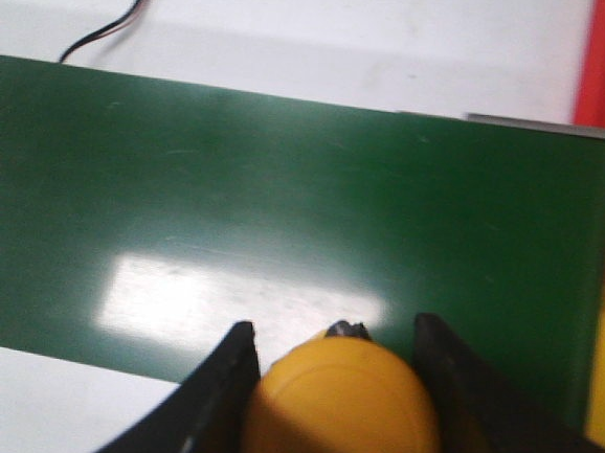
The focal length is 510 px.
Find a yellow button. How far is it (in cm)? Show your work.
Location: (340, 412)
Edge pixels: (248, 409), (432, 409)
Size in pixels = 432 − 248 = 184 px
Real size ≈ 3.3 cm
Distance from the camera = focal length × real size ÷ size in pixels = 510 × 3.3 ÷ 184 = 9.1 cm
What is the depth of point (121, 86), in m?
0.265
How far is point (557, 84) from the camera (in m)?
0.312
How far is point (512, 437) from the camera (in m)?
0.069
